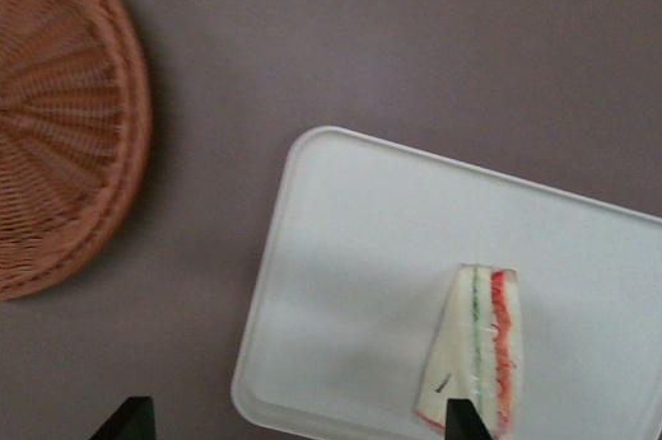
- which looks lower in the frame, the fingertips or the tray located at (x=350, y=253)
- The fingertips.
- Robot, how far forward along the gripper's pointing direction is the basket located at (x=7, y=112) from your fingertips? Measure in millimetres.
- Around 241 millimetres.
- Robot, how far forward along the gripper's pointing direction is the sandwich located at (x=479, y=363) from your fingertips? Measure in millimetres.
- Around 194 millimetres.
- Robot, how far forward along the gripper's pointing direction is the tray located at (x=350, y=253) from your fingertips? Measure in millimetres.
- Around 253 millimetres.
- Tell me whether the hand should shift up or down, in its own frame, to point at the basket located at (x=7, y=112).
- Up.
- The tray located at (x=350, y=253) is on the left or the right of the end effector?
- Right.
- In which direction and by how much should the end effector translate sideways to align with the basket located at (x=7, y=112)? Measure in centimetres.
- Left: 24.6 centimetres.
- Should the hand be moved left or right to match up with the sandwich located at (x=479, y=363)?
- Right.
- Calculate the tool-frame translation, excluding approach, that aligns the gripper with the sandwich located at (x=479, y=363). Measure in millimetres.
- Right: 116 millimetres and down: 67 millimetres.
